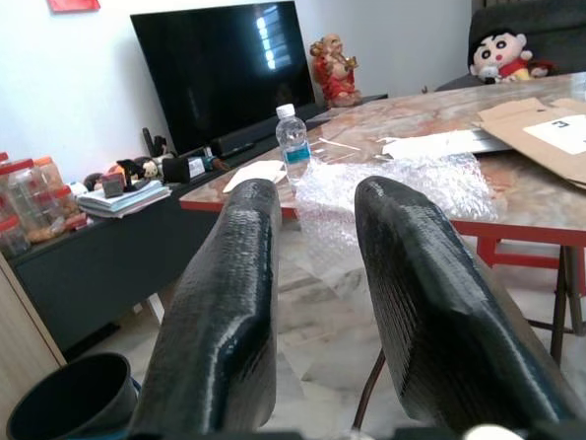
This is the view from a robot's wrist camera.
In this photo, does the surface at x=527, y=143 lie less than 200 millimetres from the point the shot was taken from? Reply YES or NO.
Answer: NO
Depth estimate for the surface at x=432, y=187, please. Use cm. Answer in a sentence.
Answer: The surface at x=432, y=187 lies at roughly 49.8 centimetres from the camera.
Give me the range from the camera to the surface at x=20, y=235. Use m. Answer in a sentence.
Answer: The distance from the camera to the surface at x=20, y=235 is 1.190 metres.
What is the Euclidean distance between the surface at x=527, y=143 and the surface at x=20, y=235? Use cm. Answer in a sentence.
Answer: A straight line from the surface at x=527, y=143 to the surface at x=20, y=235 would be 131.9 centimetres long.
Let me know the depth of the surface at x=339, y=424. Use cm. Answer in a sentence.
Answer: The camera is separated from the surface at x=339, y=424 by 103.5 centimetres.
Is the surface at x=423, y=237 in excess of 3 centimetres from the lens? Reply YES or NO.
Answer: YES
